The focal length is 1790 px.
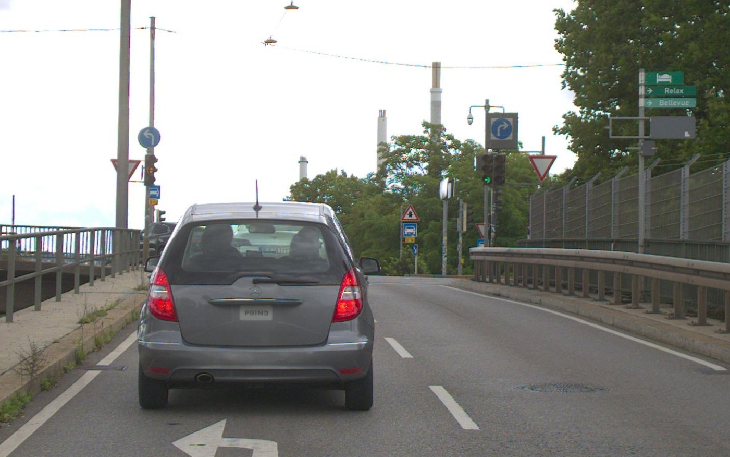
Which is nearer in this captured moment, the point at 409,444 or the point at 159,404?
the point at 409,444

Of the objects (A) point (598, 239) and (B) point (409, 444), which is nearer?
(B) point (409, 444)

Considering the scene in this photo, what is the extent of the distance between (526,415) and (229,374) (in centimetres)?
237

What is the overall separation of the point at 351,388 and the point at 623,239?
19.3 m

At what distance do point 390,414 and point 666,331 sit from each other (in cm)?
941

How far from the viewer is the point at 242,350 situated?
41.0ft

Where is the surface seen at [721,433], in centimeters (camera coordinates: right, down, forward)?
(249, 142, 1254)

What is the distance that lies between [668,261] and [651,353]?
4865 millimetres

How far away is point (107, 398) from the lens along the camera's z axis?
46.6 feet

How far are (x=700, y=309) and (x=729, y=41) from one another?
8.89 meters

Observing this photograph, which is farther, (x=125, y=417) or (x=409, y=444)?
(x=125, y=417)

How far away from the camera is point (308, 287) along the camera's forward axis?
12517 millimetres

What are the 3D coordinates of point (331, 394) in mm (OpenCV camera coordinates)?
(-245, 1198, 13005)

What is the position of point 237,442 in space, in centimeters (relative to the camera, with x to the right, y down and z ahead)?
(-83, 138, 1161)

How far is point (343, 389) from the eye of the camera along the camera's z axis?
42.3 feet

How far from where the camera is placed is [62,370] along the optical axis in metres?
15.0

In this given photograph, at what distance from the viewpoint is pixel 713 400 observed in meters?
14.7

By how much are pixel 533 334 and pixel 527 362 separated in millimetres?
4380

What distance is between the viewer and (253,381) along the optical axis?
12.4m

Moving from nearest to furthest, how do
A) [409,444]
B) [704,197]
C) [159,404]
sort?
[409,444], [159,404], [704,197]

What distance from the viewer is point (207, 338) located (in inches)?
493

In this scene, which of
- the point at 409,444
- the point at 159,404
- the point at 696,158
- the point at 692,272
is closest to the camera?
the point at 409,444

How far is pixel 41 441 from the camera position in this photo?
11578 mm
